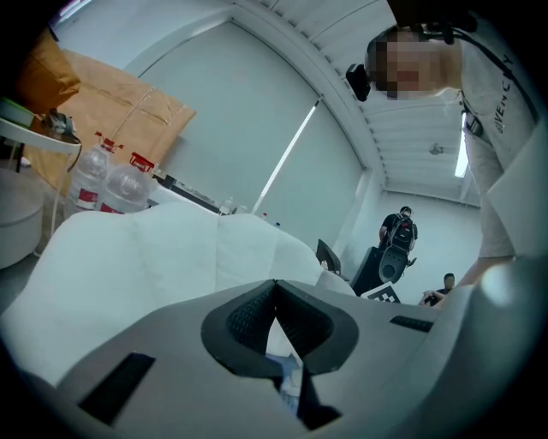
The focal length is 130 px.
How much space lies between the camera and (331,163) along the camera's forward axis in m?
2.027

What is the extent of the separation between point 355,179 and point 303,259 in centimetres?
281.4

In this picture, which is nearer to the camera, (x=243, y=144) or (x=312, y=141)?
(x=243, y=144)

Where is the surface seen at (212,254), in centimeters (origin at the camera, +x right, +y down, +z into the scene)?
(-18.4, 11.0, 36.0)

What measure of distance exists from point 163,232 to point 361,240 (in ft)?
11.569

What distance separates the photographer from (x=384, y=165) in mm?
2594

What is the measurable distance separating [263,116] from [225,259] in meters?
1.597

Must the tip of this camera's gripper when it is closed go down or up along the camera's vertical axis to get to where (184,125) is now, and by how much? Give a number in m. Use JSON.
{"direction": "up", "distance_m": 0.754}

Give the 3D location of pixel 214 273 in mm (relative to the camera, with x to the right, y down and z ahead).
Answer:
(-176, 167, 345)

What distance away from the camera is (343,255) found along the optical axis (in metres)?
2.449

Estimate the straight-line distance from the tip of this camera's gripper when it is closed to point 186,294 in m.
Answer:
0.288

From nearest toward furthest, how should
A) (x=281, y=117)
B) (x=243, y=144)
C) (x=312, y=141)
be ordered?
1. (x=243, y=144)
2. (x=281, y=117)
3. (x=312, y=141)

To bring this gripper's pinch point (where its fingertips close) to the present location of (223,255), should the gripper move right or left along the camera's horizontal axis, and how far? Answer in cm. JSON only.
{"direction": "left", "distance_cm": 16.6}

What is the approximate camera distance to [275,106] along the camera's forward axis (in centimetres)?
132.9

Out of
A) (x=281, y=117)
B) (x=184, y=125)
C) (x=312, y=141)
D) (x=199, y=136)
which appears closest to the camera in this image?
(x=184, y=125)

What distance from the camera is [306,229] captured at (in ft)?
6.513

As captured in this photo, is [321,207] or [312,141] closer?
[312,141]

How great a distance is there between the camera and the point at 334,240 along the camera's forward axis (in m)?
2.491

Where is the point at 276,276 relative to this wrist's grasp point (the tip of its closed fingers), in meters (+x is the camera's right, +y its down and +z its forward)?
(0.002, 0.161, 0.336)

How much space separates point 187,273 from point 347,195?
2.836 metres

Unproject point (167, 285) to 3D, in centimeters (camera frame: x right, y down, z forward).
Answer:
(-23.5, 15.1, 21.8)

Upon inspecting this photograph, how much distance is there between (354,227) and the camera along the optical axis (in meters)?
2.433

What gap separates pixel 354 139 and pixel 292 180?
5.931ft

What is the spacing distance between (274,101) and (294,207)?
4.686ft

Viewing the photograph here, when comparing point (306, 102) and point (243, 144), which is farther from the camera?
point (306, 102)

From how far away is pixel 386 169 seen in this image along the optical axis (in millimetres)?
2655

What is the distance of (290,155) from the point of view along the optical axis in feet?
5.195
